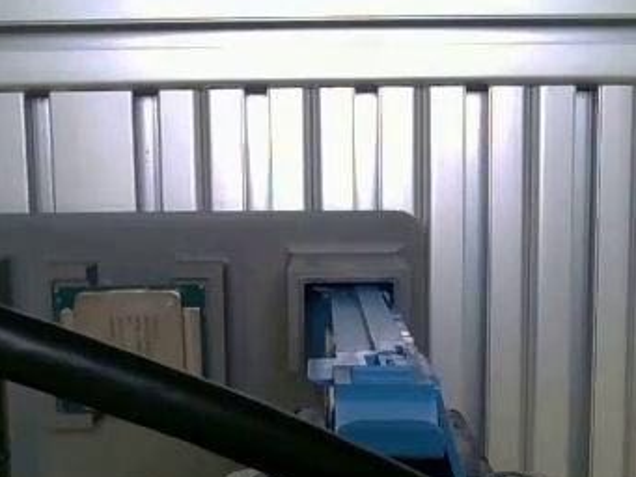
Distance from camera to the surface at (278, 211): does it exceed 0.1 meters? Yes
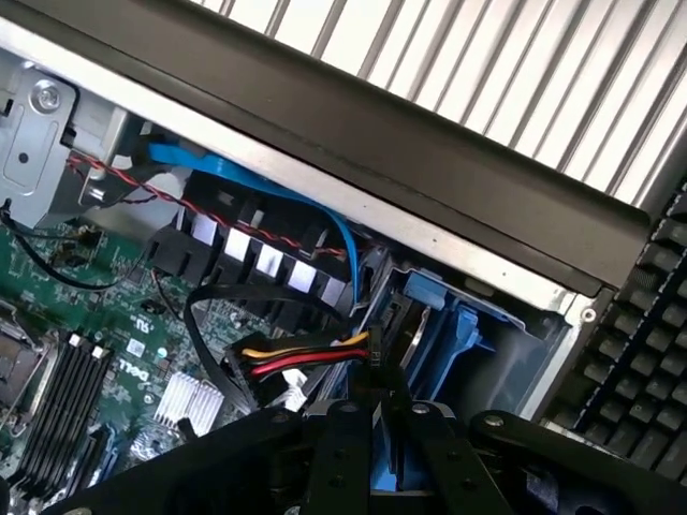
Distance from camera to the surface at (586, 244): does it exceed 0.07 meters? Yes
